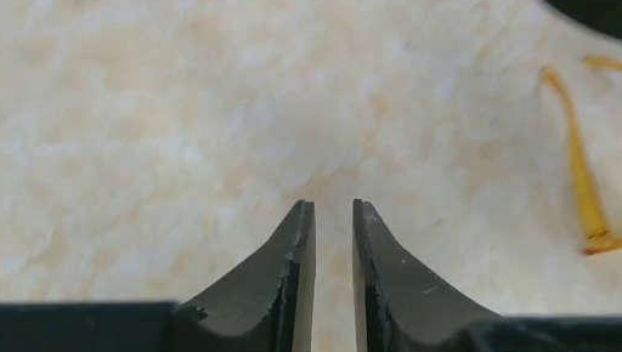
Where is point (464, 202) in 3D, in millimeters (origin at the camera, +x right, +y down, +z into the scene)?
(102, 17, 345)

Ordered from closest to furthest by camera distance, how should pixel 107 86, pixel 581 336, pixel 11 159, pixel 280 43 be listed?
1. pixel 581 336
2. pixel 11 159
3. pixel 107 86
4. pixel 280 43

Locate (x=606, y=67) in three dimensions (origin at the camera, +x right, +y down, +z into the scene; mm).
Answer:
(244, -89, 416)

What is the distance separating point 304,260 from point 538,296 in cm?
28.1

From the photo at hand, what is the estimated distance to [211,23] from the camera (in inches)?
13.64

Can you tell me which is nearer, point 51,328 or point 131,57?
point 51,328

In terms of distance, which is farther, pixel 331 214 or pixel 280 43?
pixel 280 43

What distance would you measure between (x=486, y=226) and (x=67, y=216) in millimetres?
252

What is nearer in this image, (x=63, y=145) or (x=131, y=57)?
(x=63, y=145)

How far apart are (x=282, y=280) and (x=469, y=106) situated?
1.028 ft

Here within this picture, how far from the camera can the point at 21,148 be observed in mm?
294

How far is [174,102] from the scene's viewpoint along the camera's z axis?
32.3 centimetres

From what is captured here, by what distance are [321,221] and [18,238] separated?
0.162 m

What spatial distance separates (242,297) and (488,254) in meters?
0.285

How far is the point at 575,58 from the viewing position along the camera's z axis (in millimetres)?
411

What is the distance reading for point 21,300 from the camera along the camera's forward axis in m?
0.270

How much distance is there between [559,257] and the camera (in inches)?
13.69

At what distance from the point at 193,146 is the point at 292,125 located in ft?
0.206

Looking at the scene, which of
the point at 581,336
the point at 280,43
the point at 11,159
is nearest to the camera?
the point at 581,336

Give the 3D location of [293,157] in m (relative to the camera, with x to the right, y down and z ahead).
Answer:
(-0.011, -0.012, 0.329)

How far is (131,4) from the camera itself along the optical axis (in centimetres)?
33.8

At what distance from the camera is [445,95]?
0.371m

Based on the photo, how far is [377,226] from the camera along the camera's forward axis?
0.123 m
